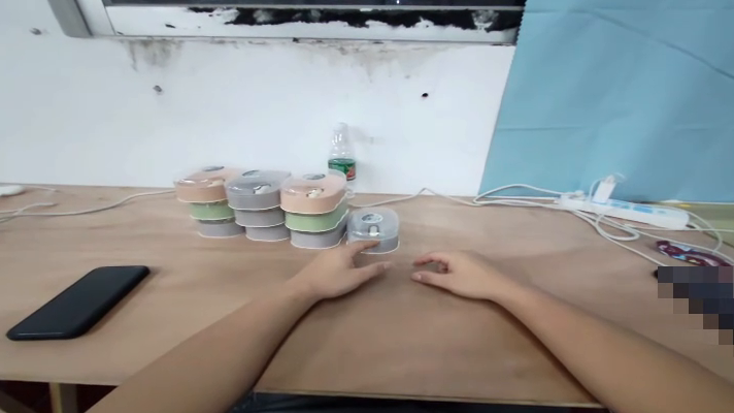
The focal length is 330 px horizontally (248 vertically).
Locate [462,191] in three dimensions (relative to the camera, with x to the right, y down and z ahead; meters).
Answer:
(0.237, -0.049, 0.799)

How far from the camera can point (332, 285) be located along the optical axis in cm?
38.7

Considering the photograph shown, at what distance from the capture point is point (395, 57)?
65.6cm

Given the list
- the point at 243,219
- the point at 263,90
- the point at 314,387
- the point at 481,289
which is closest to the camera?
the point at 314,387

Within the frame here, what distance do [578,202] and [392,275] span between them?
0.53 m

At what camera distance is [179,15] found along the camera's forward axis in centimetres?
68.3

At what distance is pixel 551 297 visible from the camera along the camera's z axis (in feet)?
1.14

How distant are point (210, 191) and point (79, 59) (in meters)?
0.51

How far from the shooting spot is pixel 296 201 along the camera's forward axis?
51.2 cm

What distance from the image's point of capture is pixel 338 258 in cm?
41.6

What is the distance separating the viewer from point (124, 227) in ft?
2.11

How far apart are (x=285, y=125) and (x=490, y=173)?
0.50m

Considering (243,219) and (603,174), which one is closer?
(243,219)

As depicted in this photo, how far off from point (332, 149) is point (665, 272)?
66.4 centimetres

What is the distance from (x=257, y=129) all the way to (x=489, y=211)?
57.4cm

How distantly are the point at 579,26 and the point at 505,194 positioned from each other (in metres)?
0.44

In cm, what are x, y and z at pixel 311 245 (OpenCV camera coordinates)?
(-9.4, 9.1, 56.5)

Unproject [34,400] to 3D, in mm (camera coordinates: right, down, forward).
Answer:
(-581, 449, 572)

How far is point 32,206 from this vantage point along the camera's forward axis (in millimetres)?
732

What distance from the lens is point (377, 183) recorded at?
0.80m

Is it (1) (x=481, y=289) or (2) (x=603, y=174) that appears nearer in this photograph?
(1) (x=481, y=289)

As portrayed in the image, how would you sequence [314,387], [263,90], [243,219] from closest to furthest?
1. [314,387]
2. [243,219]
3. [263,90]

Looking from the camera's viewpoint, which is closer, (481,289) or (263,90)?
(481,289)
